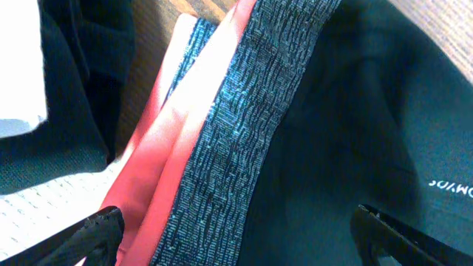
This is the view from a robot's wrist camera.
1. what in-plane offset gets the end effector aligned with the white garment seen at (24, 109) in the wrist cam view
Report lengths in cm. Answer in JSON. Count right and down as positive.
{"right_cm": -5, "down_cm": -5}
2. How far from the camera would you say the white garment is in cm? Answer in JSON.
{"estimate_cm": 6}
